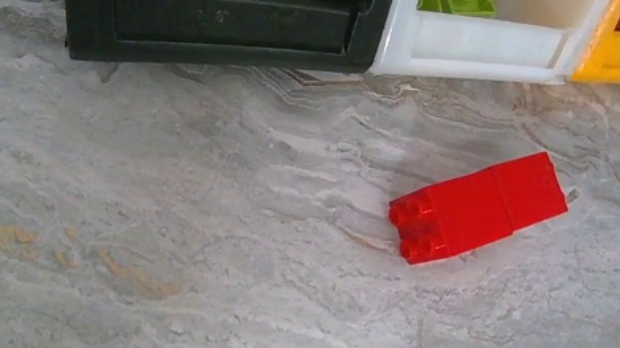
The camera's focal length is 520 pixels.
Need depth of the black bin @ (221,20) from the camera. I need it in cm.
Roughly 19.3 cm.
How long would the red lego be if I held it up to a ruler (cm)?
My estimate is 8.3 cm.
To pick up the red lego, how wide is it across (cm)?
I'd estimate 3.1 cm.
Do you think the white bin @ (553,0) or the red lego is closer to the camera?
The red lego, I think.
